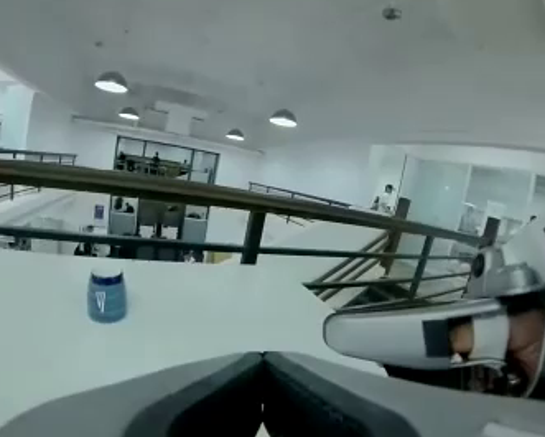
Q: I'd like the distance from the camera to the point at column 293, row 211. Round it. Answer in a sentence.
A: From the viewpoint of this photo, the point at column 293, row 211 is 106 cm away.
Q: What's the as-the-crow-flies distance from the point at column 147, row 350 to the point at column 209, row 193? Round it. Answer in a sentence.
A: The point at column 147, row 350 and the point at column 209, row 193 are 60 cm apart.
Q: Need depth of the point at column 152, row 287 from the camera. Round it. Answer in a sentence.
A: From the viewpoint of this photo, the point at column 152, row 287 is 57 cm away.
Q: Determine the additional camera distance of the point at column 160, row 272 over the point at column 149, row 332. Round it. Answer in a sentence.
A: The range offset of the point at column 160, row 272 beyond the point at column 149, row 332 is 27 cm.
